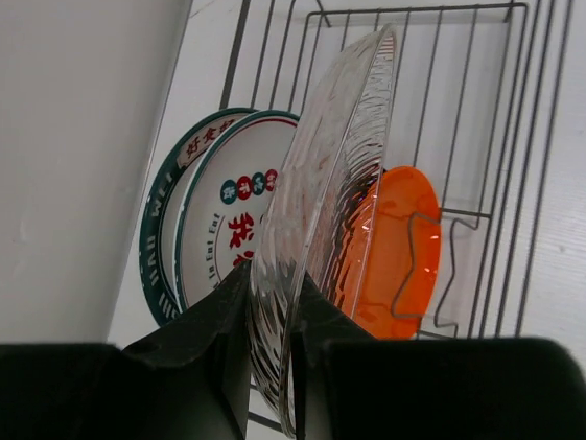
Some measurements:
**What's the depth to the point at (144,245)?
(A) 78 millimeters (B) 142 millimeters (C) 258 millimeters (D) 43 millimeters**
(C)

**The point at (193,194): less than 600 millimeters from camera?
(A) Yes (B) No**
(A)

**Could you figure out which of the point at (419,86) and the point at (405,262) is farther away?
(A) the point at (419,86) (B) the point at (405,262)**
(A)

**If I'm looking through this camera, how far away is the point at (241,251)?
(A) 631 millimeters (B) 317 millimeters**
(B)

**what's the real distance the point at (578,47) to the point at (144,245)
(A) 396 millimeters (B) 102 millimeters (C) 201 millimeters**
(A)

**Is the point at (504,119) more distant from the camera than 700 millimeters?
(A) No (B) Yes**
(A)

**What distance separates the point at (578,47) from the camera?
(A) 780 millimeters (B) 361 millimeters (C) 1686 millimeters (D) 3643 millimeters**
(B)

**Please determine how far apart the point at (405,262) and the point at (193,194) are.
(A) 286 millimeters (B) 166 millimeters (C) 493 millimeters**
(B)

